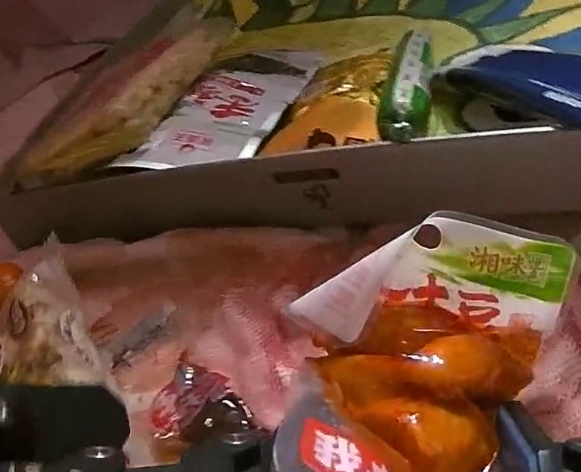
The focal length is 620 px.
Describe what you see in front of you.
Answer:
Several packaged snacks are lying on a pink, fuzzy cloth, including a pack of glossy orange-brown food with a white and green label. Behind them is a shallow box with a slot in its side, holding more packages in white, gold and green, along with something dark blue. Dark parts that look like a gripper show along the bottom edge.
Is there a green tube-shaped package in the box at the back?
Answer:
Yes, there is.
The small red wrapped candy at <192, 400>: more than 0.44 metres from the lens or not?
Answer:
No.
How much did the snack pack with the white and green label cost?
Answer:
I can't tell what it cost from this photo.
